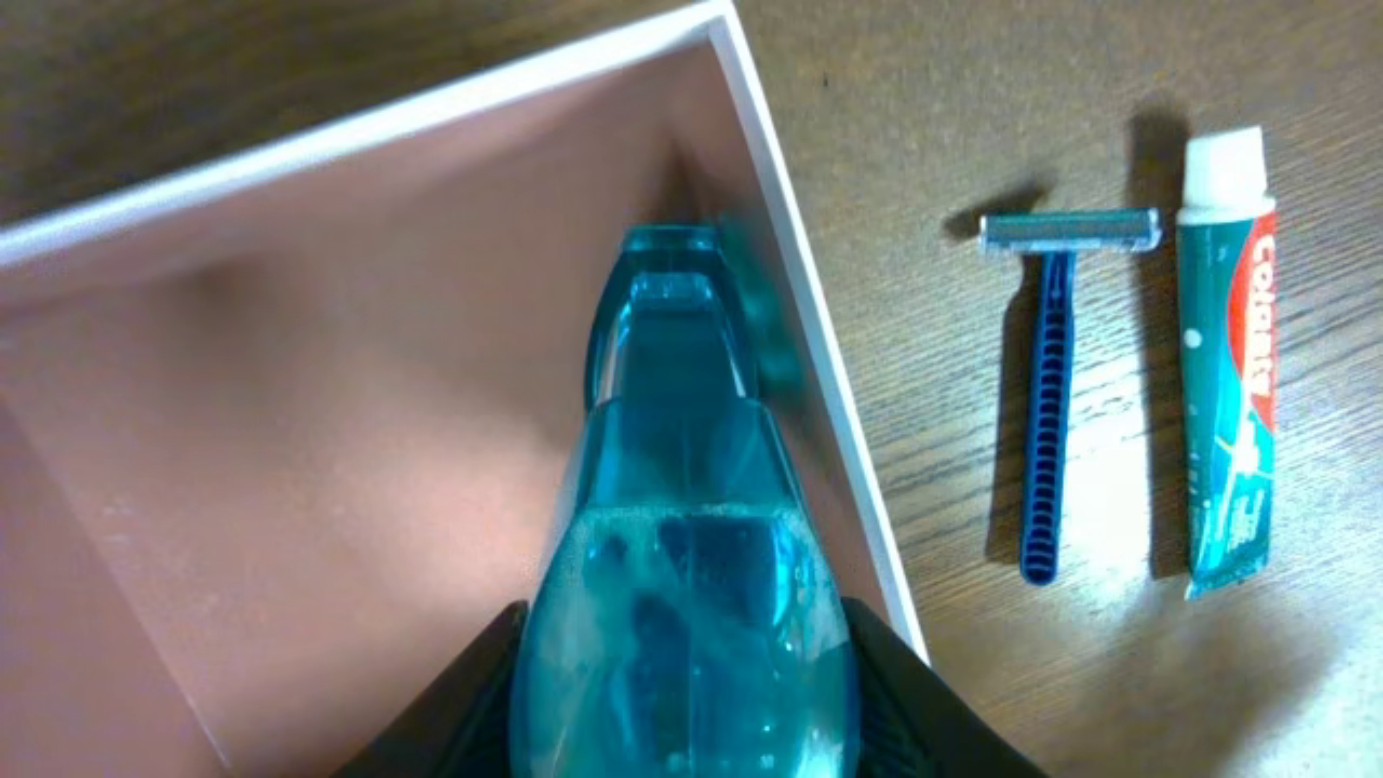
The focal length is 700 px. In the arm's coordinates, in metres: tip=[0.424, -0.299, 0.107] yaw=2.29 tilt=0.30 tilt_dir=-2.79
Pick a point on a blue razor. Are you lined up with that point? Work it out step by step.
Blue razor: at (1053, 236)
Spot straight below the gripper: (689, 638)
Gap right in the image ≈ 0.112 m
Gap up in the image ≈ 0.058 m
Image right, in the arm's axes = (cos(yaw), sin(yaw)) = (cos(2.29), sin(2.29)) = (-0.659, 0.752)
Image up, in the arm's axes = (-sin(yaw), cos(yaw)) = (-0.752, -0.659)
Move = gap right × image right + gap up × image up = 0.112 × (-0.659, 0.752) + 0.058 × (-0.752, -0.659) = (-0.117, 0.046) m
New position = tip + move = (0.424, -0.299) + (-0.117, 0.046) = (0.307, -0.253) m
Distance to move = √((-0.117)² + 0.046²) = 0.126 m
Lined up (within 0.02 m)? 0.126 ≥ 0.02, so no
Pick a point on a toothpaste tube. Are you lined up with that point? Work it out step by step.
Toothpaste tube: at (1226, 219)
Spot straight below the gripper: (689, 638)
Gap right in the image ≈ 0.160 m
Gap up in the image ≈ 0.064 m
Image right, in the arm's axes = (cos(yaw), sin(yaw)) = (cos(2.29), sin(2.29)) = (-0.659, 0.752)
Image up, in the arm's axes = (-sin(yaw), cos(yaw)) = (-0.752, -0.659)
Move = gap right × image right + gap up × image up = 0.160 × (-0.659, 0.752) + 0.064 × (-0.752, -0.659) = (-0.154, 0.078) m
New position = tip + move = (0.424, -0.299) + (-0.154, 0.078) = (0.270, -0.221) m
Distance to move = √((-0.154)² + 0.078²) = 0.173 m
Lined up (within 0.02 m)? 0.173 ≥ 0.02, so no
